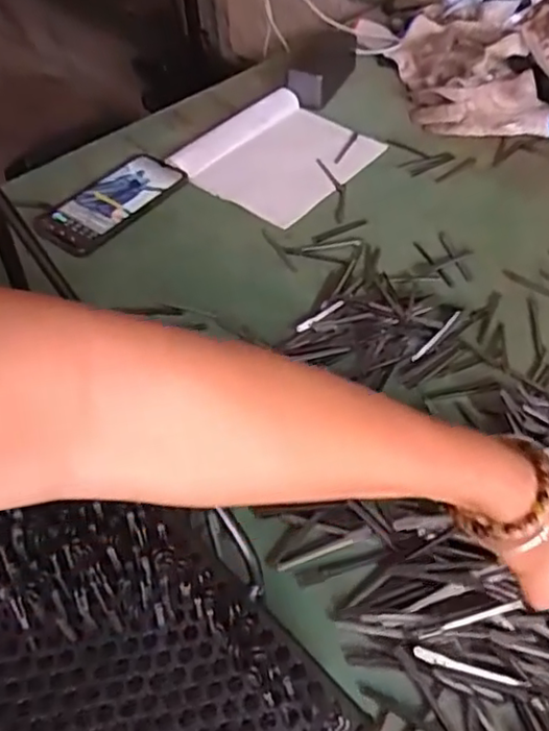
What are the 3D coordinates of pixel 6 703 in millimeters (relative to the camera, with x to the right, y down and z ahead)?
(-130, 163, 342)

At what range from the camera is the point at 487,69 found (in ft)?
2.704

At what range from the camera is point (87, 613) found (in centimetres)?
36.6

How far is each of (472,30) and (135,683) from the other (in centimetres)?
83.4

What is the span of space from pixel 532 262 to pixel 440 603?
358mm

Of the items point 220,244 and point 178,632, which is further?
point 220,244

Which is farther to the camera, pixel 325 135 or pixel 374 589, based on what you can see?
pixel 325 135

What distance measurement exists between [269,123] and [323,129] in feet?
0.217

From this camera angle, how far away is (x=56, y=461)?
0.239 metres

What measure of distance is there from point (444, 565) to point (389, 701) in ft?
0.272

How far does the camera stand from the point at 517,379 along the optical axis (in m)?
0.539

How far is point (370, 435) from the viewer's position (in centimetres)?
29.8

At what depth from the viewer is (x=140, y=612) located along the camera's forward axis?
0.372 metres

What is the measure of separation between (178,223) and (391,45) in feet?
1.464

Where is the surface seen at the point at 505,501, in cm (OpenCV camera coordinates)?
(11.4, 6.6, 33.1)

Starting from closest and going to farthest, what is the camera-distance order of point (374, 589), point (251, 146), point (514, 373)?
point (374, 589) < point (514, 373) < point (251, 146)

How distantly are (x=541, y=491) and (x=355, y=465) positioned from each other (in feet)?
0.351

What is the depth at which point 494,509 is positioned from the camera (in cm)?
33.5

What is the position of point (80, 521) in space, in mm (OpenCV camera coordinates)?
(-108, 86, 382)

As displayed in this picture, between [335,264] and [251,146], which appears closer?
[335,264]

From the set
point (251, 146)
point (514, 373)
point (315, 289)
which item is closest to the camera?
point (514, 373)

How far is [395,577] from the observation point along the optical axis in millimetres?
438

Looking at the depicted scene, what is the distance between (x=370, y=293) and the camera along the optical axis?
0.610 m
